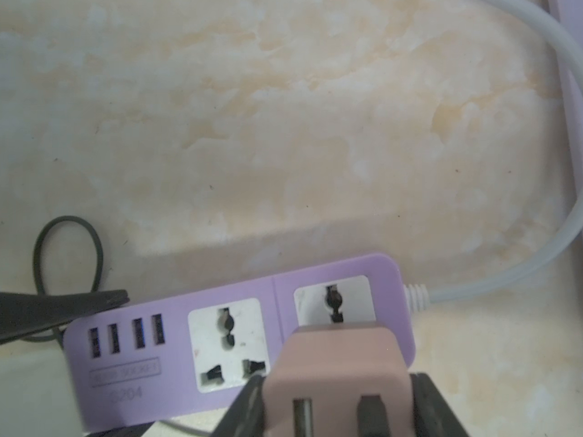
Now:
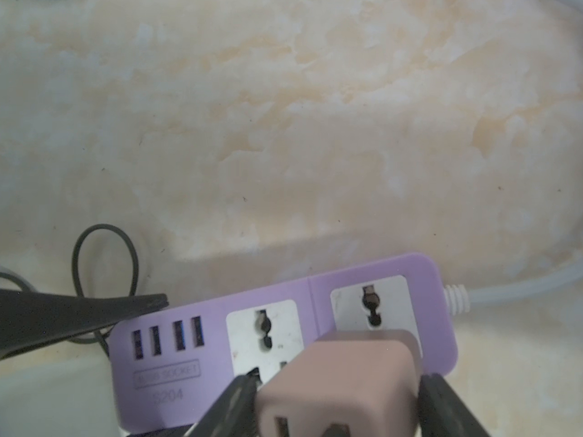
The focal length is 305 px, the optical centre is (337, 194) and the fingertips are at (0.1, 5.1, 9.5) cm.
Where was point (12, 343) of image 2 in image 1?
out of view
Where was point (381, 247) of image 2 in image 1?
[348, 231]
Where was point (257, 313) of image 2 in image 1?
[220, 311]
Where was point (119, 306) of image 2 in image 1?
[76, 303]
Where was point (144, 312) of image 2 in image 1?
[102, 309]
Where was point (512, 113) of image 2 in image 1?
[468, 100]
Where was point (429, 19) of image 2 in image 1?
[389, 9]
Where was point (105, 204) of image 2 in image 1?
[59, 196]
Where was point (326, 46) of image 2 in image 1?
[290, 33]
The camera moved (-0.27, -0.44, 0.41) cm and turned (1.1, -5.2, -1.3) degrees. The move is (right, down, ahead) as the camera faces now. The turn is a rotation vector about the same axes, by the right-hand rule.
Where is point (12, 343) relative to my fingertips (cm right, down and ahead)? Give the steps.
Same point in image 1: out of view, so can't triangulate
Depth ≈ 10.7 cm
Right of the camera ≈ -11.5 cm
Down from the camera ≈ 4.9 cm
Offset = (right, down, depth) - fingertips = (-11.5, 4.9, 10.7) - (0.1, 5.1, 9.5) = (-11.6, -0.2, 1.2) cm
Between the fingers? no
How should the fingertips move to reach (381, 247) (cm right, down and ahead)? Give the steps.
Same point in image 1: (348, 231)
Lens distortion: small
Without the rotation = (348, 231) rotated by (-1.1, 5.2, 1.3) degrees = (375, 238)
Disparity in y = 238 - 247 = -9 px, too small to triangulate
Depth ≈ 15.8 cm
Right of the camera ≈ 2.3 cm
Down from the camera ≈ 2.5 cm
Offset = (right, down, depth) - fingertips = (2.3, 2.5, 15.8) - (0.1, 5.1, 9.5) = (2.2, -2.6, 6.3) cm
Between the fingers? no
